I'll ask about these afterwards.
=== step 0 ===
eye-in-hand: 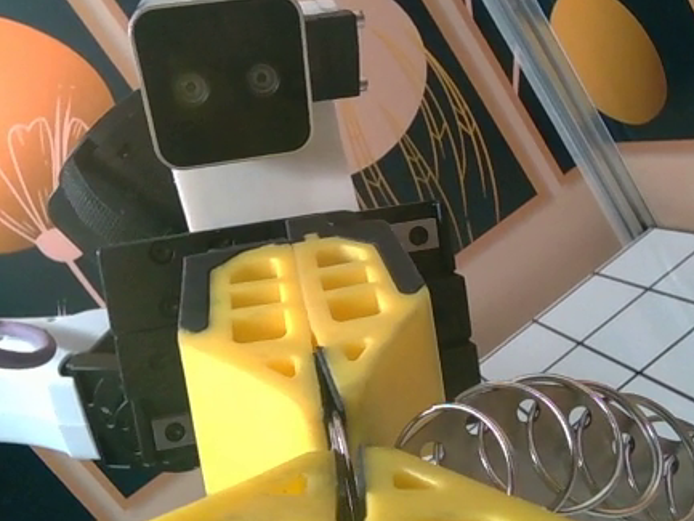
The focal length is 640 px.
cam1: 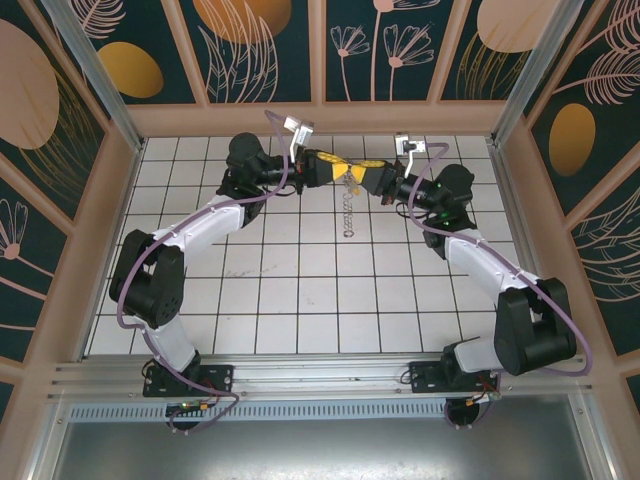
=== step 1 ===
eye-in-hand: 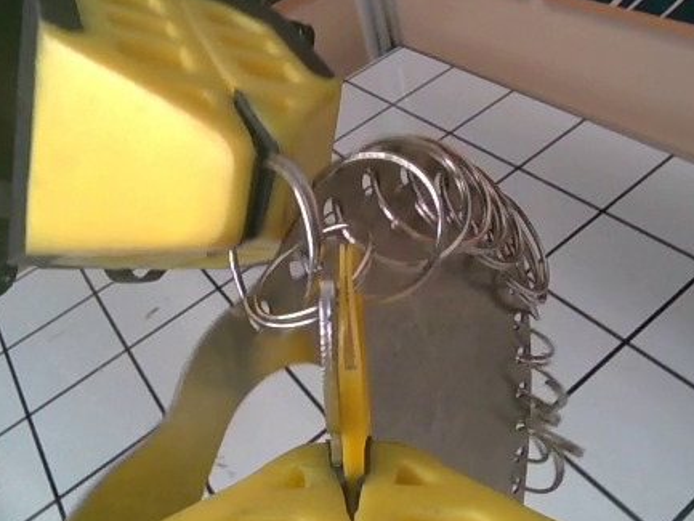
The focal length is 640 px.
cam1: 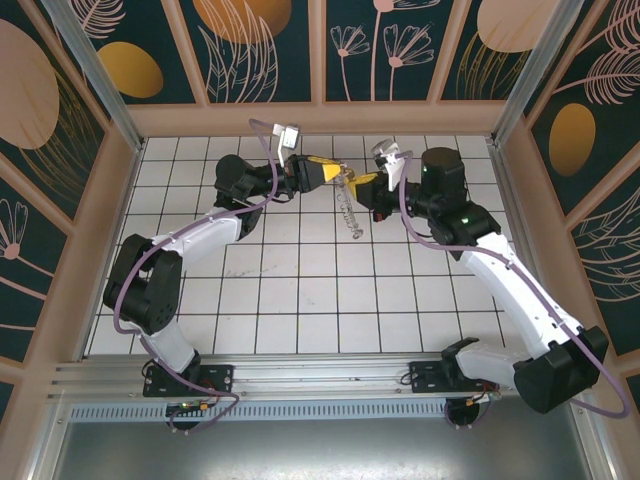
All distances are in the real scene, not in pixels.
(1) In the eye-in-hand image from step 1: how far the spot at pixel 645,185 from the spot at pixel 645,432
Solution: roughly 24.7 centimetres
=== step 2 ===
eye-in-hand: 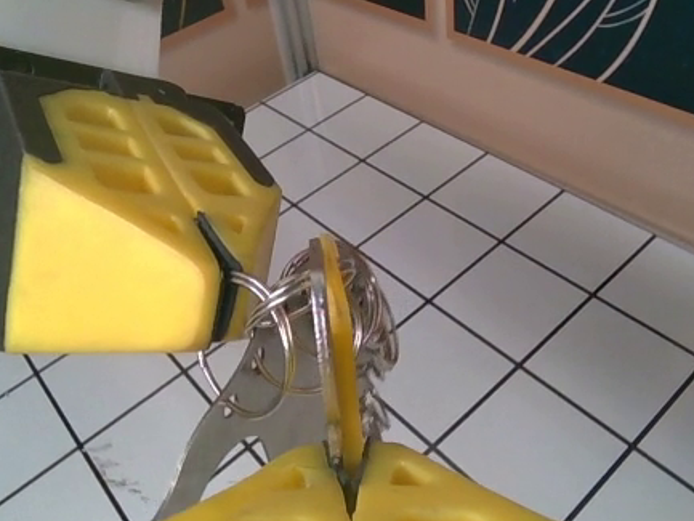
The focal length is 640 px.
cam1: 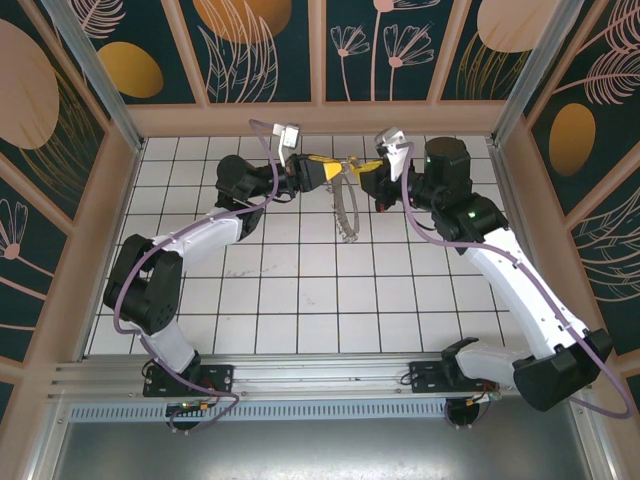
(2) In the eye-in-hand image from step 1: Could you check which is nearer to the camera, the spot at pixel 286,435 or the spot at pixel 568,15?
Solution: the spot at pixel 286,435
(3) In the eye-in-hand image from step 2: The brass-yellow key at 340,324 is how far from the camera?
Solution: roughly 8.2 centimetres
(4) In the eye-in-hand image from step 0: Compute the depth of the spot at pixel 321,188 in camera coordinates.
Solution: roughly 18.2 centimetres
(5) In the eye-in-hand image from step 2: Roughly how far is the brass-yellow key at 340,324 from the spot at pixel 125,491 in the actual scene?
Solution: roughly 46.0 centimetres
